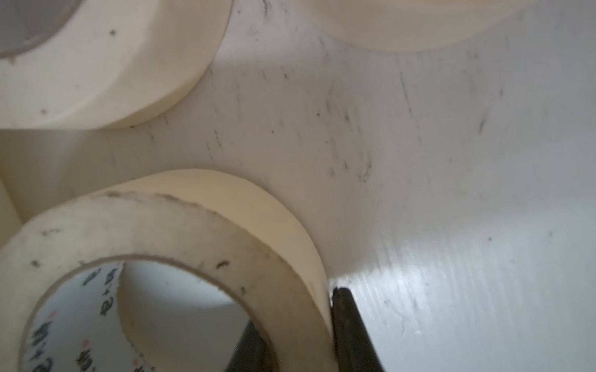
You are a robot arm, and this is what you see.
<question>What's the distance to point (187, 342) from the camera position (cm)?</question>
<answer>11.8</answer>
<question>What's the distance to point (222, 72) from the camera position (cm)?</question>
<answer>9.3</answer>
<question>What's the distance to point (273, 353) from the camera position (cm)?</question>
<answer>6.9</answer>
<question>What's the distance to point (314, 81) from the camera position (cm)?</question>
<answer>9.2</answer>
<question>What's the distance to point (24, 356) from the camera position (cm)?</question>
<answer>7.8</answer>
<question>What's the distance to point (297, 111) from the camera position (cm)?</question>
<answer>9.5</answer>
